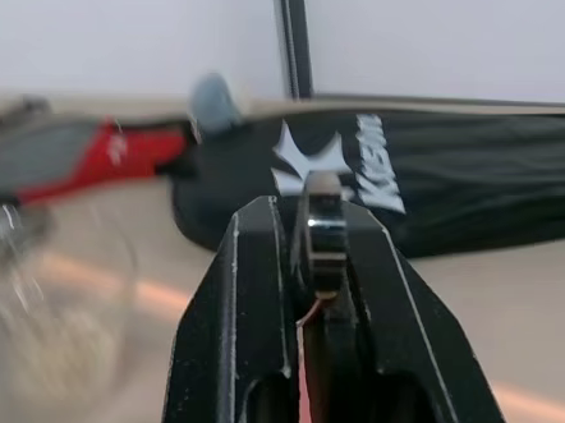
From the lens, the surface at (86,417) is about 30 centimeters away.
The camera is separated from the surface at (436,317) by 7 centimeters.
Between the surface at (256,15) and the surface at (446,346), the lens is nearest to the surface at (446,346).
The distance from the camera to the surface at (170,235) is 44 centimeters.
